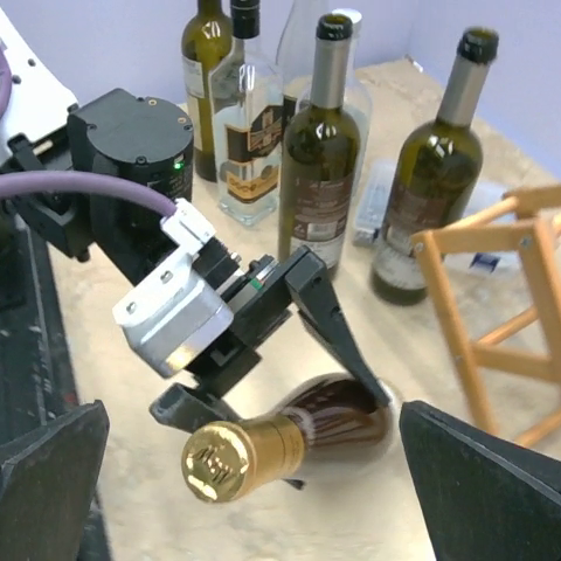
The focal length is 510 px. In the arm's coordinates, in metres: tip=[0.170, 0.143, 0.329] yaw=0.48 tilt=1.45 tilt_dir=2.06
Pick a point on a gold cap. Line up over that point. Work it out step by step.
Gold cap: at (236, 456)
Spot straight below the gripper: (255, 471)
Error right in the picture ≈ -0.007 m
Error up in the picture ≈ 0.002 m
Picture right, in the arm's axes = (cos(yaw), sin(yaw)) = (cos(0.48), sin(0.48)) = (0.887, 0.462)
Picture up, in the arm's axes = (-sin(yaw), cos(yaw)) = (-0.462, 0.887)
Move = error right × picture right + error up × picture up = -0.007 × (0.887, 0.462) + 0.002 × (-0.462, 0.887) = (-0.007, -0.001) m
Target = tip + move = (0.170, 0.143) + (-0.007, -0.001) = (0.163, 0.142) m
Distance to move = √((-0.007)² + (-0.001)²) = 0.007 m
Lined up before moving (within 0.02 m)? 0.007 < 0.02, so yes
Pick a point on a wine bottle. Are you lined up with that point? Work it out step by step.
Wine bottle: at (323, 131)
Spot straight below the gripper: (255, 471)
Error right in the picture ≈ 0.059 m
Error up in the picture ≈ 0.329 m
Picture right, in the arm's axes = (cos(yaw), sin(yaw)) = (cos(0.48), sin(0.48)) = (0.887, 0.462)
Picture up, in the arm's axes = (-sin(yaw), cos(yaw)) = (-0.462, 0.887)
Move = error right × picture right + error up × picture up = 0.059 × (0.887, 0.462) + 0.329 × (-0.462, 0.887) = (-0.100, 0.319) m
Target = tip + move = (0.170, 0.143) + (-0.100, 0.319) = (0.070, 0.462) m
Distance to move = √((-0.100)² + 0.319²) = 0.334 m
Lined up (within 0.02 m)? 0.334 ≥ 0.02, so no
